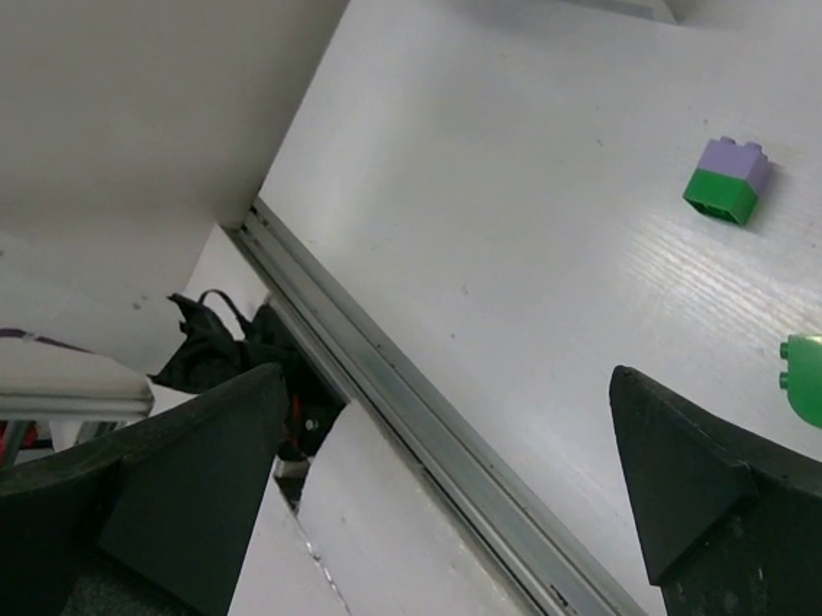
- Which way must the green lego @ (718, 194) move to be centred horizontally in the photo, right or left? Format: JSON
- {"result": "left"}
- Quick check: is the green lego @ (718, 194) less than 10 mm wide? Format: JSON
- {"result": false}
